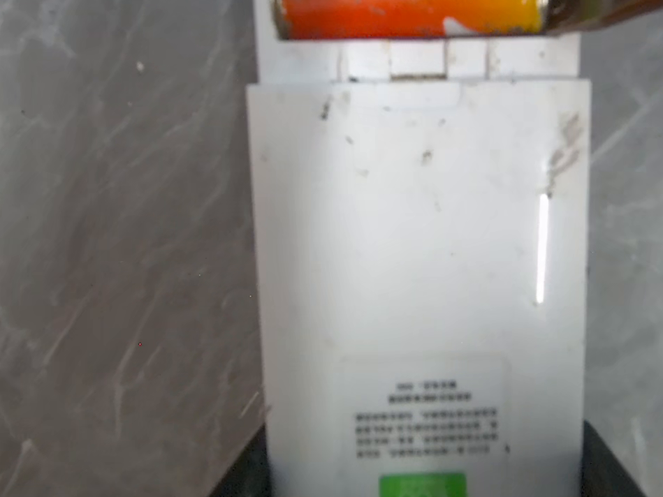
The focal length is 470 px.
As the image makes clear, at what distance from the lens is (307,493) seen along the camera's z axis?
0.300 ft

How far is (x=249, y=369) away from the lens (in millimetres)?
119

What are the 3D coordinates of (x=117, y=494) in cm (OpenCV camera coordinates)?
(-5.2, 5.7, 14.4)

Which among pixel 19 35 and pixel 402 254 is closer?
pixel 402 254

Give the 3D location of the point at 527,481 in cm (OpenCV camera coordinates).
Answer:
(3.4, 3.8, 8.2)

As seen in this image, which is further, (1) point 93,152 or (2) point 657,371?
(1) point 93,152

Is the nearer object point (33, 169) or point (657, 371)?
point (657, 371)

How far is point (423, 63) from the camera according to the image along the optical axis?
7.1cm

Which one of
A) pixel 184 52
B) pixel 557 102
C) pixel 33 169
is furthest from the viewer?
pixel 33 169

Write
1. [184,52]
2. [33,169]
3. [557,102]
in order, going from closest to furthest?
[557,102], [184,52], [33,169]

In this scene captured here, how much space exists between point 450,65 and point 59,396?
0.127 metres

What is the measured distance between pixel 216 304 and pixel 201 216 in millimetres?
19

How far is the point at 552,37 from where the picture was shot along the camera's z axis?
0.067 meters

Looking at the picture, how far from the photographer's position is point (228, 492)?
8.3cm

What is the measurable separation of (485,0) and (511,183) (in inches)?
1.09

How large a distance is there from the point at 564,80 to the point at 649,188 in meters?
0.028

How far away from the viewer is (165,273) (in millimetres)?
121

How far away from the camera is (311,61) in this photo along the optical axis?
75 mm

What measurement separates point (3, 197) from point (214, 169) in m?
0.057

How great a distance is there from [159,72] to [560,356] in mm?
97

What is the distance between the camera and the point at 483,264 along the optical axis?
0.243ft

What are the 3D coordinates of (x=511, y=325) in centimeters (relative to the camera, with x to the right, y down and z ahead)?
(3.0, 1.2, 7.6)

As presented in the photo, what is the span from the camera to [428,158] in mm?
73
